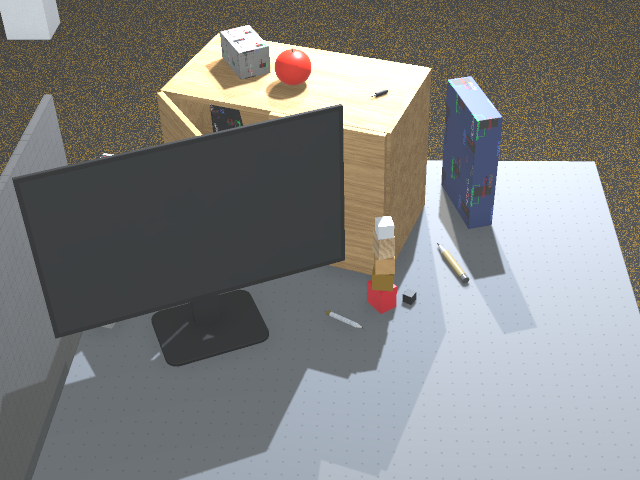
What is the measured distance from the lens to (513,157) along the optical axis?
387.1 cm

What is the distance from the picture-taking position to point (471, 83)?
7.362 ft

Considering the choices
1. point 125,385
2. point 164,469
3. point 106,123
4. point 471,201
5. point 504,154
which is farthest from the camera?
point 106,123

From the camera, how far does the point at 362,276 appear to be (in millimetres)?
2179

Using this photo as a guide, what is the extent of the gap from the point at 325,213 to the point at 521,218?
0.577m

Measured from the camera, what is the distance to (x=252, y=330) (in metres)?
2.039

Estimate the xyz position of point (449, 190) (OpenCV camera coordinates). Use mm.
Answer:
(315, -120, 2388)

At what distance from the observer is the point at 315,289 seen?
2149mm

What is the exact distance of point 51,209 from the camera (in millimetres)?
1748

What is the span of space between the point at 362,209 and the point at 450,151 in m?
0.367

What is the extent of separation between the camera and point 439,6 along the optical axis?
16.227ft

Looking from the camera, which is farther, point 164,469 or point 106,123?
point 106,123

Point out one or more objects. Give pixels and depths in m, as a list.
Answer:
- cube (384, 227): 1.953 m
- marker (454, 265): 2.174 m

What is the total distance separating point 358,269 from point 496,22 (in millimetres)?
2945

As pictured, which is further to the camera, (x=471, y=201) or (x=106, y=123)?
(x=106, y=123)

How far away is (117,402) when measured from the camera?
6.253 ft

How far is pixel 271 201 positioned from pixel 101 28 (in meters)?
3.246

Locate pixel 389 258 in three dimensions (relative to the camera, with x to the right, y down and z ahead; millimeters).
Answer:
(142, 38, 2005)
